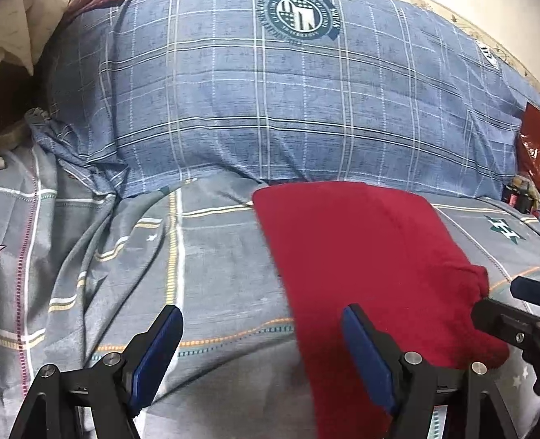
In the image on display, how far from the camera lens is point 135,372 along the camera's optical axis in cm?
6.0

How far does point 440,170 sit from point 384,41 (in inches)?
11.51

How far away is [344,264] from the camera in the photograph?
0.19 m

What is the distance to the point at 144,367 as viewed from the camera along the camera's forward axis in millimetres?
64

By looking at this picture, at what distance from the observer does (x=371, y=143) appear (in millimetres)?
428

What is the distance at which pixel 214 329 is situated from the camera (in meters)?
0.19

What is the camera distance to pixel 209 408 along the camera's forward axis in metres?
0.14

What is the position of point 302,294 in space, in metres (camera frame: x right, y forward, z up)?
(0.024, 0.181, -0.055)

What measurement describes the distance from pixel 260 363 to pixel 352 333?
10.0cm

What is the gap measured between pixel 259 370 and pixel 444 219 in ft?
1.21

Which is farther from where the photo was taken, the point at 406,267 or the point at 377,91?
the point at 377,91

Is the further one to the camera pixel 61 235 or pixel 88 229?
pixel 88 229

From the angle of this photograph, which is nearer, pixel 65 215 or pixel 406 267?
pixel 406 267

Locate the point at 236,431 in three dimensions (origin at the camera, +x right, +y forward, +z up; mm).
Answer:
(-21, 124, -141)

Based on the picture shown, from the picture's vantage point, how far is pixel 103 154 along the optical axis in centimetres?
34.4

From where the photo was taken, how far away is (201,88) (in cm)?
37.1

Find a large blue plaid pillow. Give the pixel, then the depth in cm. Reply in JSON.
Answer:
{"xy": [299, 95], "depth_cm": 39.6}
